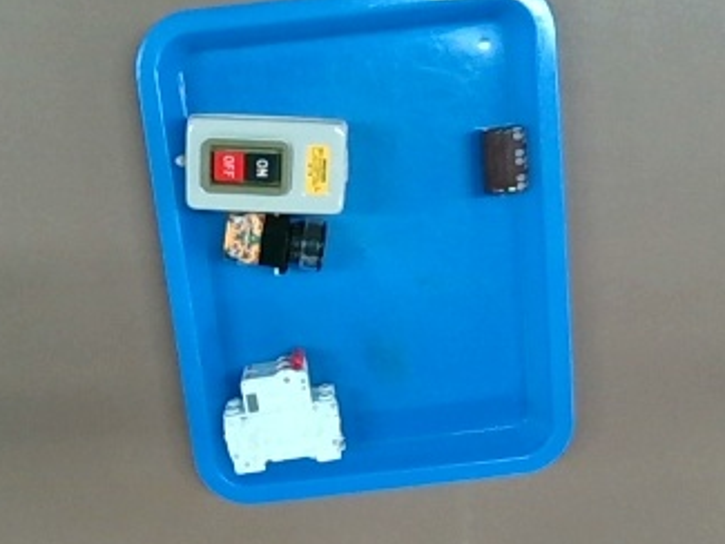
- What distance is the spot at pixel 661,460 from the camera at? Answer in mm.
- 633 mm
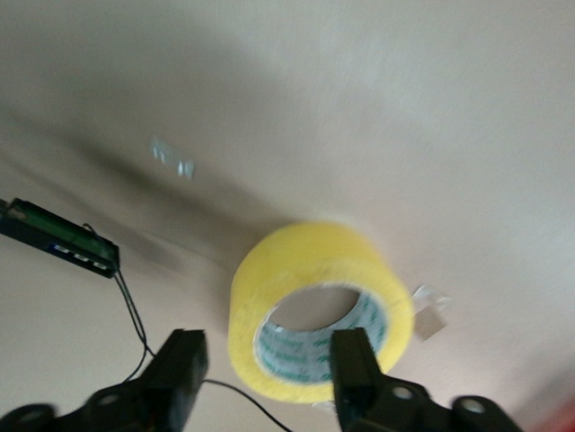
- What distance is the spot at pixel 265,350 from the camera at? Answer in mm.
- 218 mm
